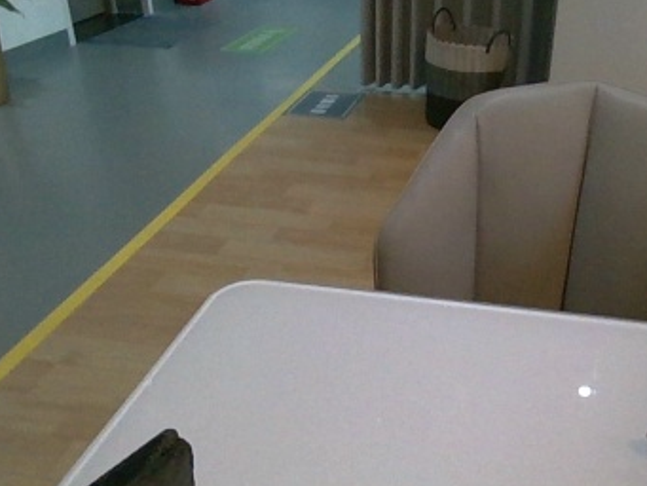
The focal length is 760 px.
* **camera range to the white table seen at (452, 485) (millimetres):** 557
* **range the white table seen at (452, 485) to the spot at pixel (644, 192) (millimetres):** 423
* **3D distance between the spot at pixel (399, 304) and the spot at pixel (564, 124) (millimetres):** 270
